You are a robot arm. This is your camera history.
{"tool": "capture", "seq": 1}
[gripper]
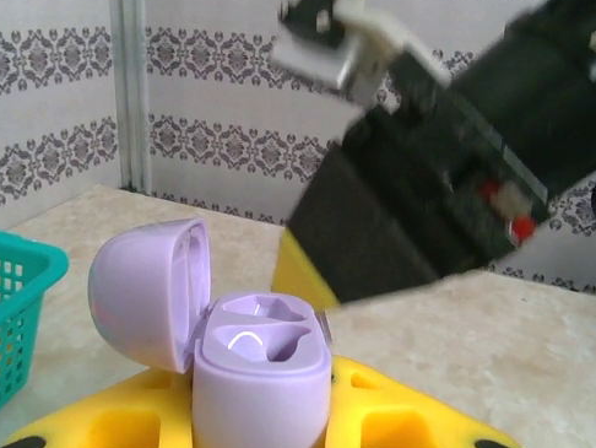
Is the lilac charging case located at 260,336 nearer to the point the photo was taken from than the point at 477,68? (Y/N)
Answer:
Y
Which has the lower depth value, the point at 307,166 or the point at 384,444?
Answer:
the point at 384,444
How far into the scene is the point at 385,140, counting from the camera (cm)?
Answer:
16.7cm
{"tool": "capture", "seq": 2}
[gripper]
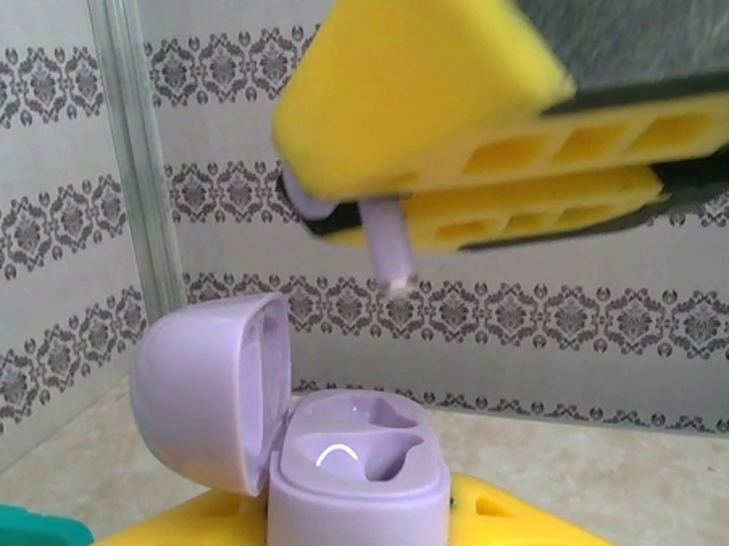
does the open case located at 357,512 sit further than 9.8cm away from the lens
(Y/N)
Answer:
N
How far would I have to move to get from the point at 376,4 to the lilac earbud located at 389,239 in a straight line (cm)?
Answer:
3.1cm
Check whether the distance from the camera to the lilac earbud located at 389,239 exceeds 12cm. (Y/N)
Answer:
N
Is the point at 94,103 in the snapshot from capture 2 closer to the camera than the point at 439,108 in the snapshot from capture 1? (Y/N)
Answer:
N
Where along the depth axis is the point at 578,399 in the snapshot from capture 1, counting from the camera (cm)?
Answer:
41.5cm
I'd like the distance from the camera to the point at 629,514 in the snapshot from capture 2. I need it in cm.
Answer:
47.2cm
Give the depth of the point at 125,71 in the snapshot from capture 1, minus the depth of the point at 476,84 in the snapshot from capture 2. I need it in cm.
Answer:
64.3cm
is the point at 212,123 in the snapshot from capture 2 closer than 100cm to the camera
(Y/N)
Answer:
Y
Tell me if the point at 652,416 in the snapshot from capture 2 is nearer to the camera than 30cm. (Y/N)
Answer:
N
